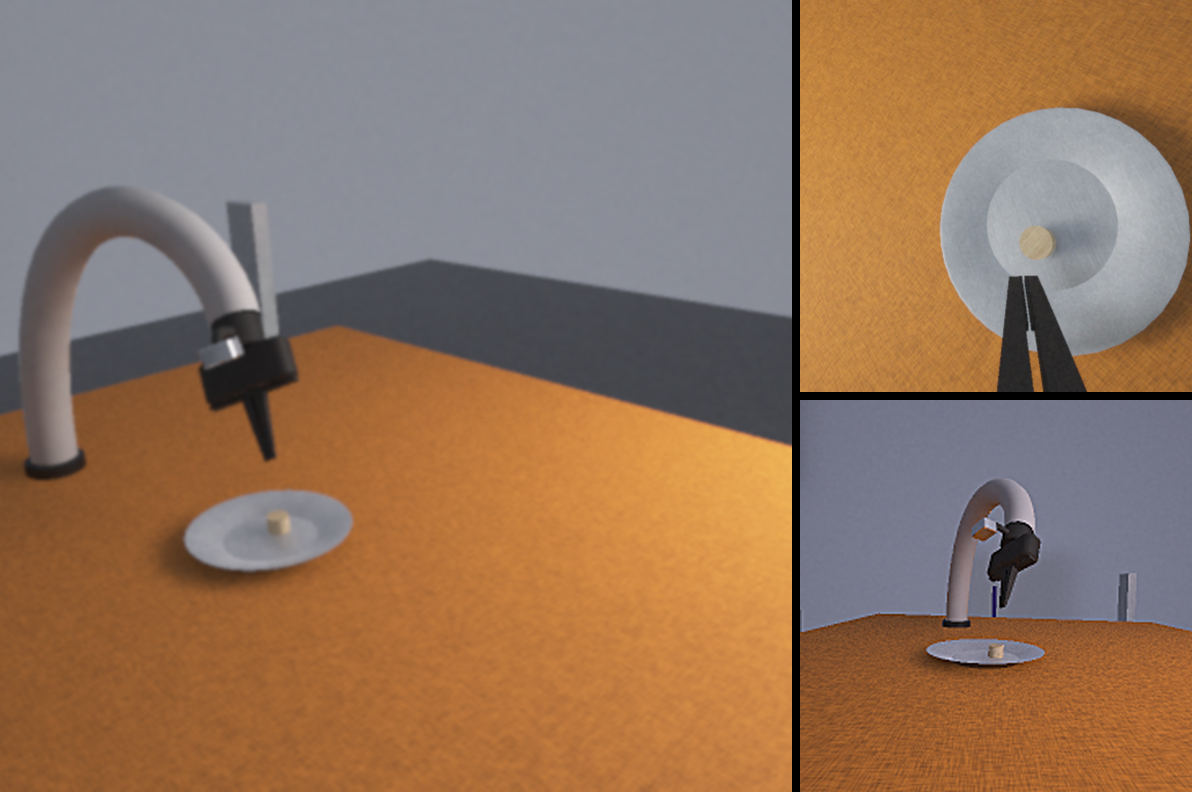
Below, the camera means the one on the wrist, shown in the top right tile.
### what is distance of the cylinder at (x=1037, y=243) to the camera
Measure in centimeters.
20.1 centimeters

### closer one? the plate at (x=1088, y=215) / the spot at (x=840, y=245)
the plate at (x=1088, y=215)

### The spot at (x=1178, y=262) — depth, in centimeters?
16.8 centimeters

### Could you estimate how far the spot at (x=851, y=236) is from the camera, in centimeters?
31.6 centimeters

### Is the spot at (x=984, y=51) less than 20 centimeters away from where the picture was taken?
no

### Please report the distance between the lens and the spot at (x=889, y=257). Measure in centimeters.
28.7 centimeters

